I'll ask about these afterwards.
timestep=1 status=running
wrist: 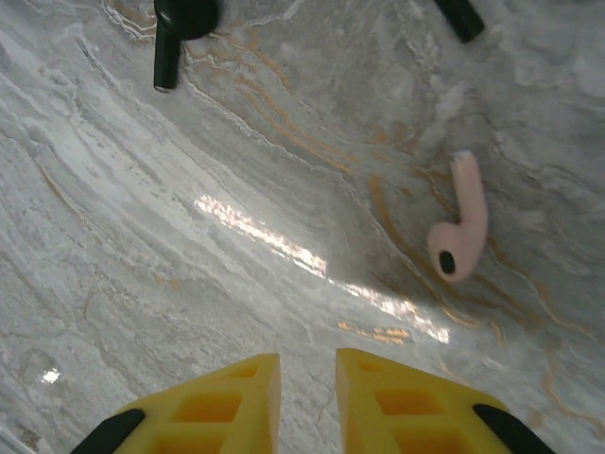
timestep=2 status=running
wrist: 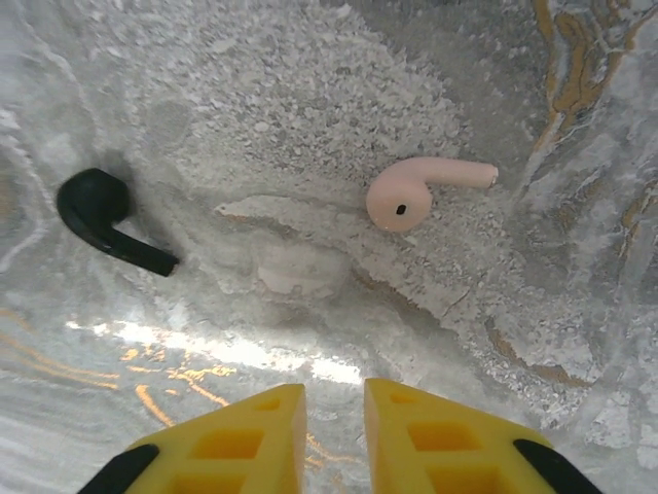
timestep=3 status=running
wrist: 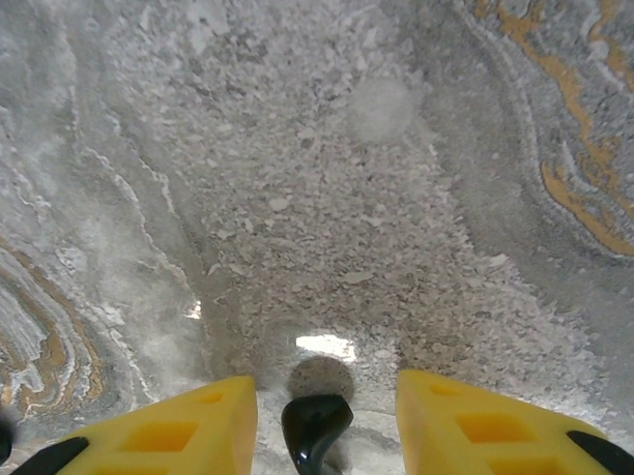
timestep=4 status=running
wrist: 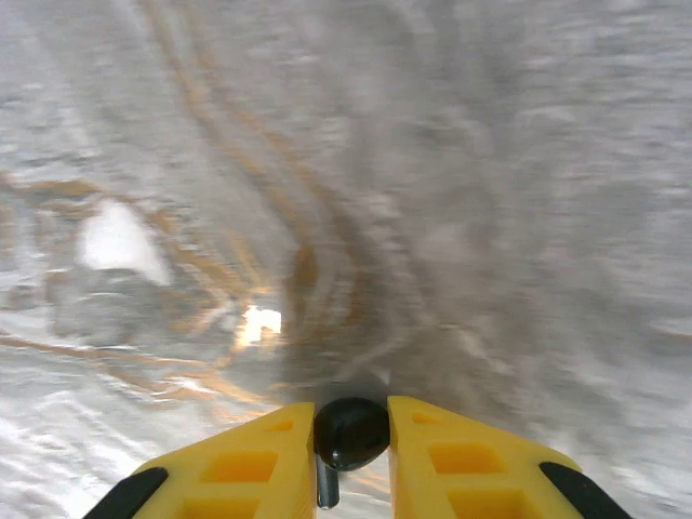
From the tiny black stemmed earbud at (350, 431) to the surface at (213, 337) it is 3.7 centimeters.
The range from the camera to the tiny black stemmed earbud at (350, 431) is 8.8 centimeters.
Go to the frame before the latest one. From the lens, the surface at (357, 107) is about 7.5 centimeters away.
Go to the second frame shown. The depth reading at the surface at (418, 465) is 5.8 centimeters.
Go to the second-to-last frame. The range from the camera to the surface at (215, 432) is 6.6 centimeters.
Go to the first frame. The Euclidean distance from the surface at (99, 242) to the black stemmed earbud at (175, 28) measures 9.1 centimeters.
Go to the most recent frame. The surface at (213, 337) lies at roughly 9.6 centimeters from the camera.
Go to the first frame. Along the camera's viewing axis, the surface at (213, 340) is 14.4 centimeters out.
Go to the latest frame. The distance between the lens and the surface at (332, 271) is 8.5 centimeters.
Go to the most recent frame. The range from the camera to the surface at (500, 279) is 8.0 centimeters.
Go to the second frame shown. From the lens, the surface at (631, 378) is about 11.8 centimeters away.
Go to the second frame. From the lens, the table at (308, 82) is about 9.7 centimeters away.
